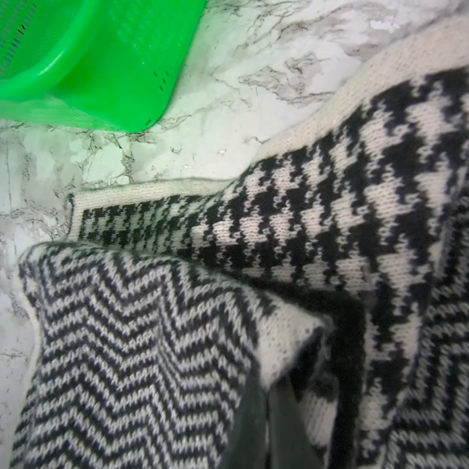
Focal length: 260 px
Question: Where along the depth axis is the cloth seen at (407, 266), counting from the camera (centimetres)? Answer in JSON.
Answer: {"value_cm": 9.7}

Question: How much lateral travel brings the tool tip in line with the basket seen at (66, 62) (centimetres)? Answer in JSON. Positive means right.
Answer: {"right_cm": -11.2}

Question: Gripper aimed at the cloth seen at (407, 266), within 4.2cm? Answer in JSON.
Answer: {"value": false}

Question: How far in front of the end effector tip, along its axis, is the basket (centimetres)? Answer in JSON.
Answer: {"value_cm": 11.1}

